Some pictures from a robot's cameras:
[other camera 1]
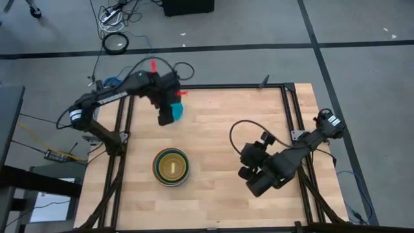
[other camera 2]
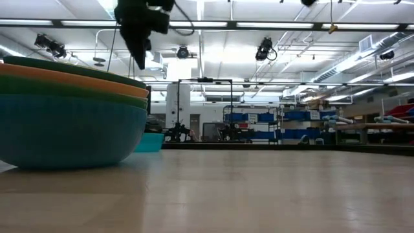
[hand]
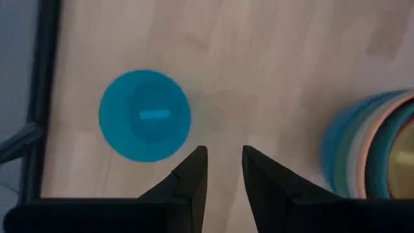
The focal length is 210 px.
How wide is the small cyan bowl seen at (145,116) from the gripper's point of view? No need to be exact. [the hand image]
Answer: ~120 mm
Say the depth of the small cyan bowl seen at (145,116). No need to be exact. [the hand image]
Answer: ~309 mm
